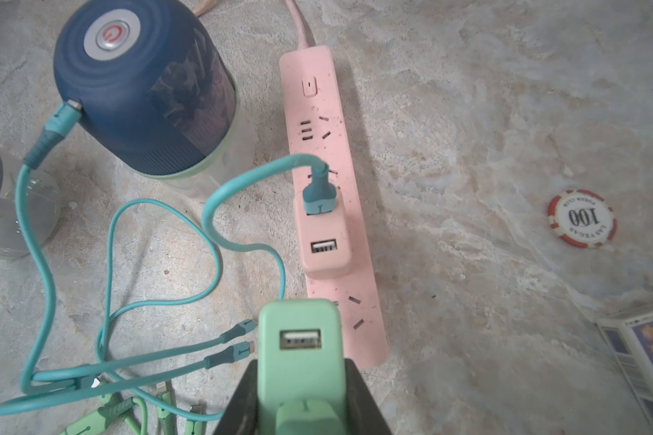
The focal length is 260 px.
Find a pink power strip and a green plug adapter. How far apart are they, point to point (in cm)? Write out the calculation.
Pink power strip: pixel (316, 132), depth ≈ 20.2 cm
Green plug adapter: pixel (301, 352), depth ≈ 7.4 cm
Offset across the image ≈ 9.9 cm
Depth offset = 20.2 - 7.4 = 12.8 cm
Distance = √(offset across the image² + depth offset²) = √(9.9² + 12.8²) = 16.2 cm
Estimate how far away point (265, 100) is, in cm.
25.1
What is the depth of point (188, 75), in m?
0.133
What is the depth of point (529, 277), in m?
0.185
